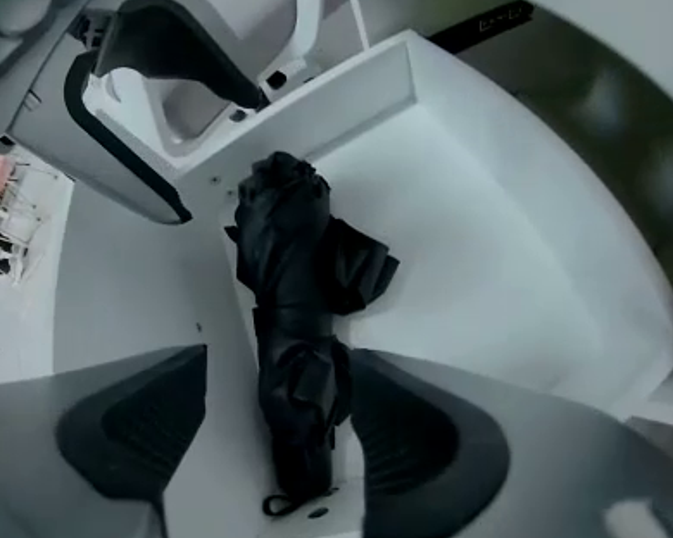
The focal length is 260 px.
How far away from the viewer does the point at 52,175 sit (metres)? Leave out the unit.
1.381
depth from camera for the point at 282,188
I need it in metres. Leave out the unit.
0.215
Which lies at a shorter distance from the camera: the point at 285,138 or the point at 173,18?
point at 173,18
For this image, determine the depth of the point at 314,131. I need it in metres. Leave out the unit.
0.285
So is the point at 192,228 further from the camera than 0.1 metres, would you say? Write 1 for yes and 0 for no.
1
What distance separates the point at 282,188 from the point at 173,18 (metres)? Leave out the unit.
0.151
What's the z-distance of the point at 190,168 from the camera (metres)? Leave out the unit.
0.256
What's the spatial distance between the point at 314,131 and the point at 192,228 (metres)? Leave out the unit.
0.184
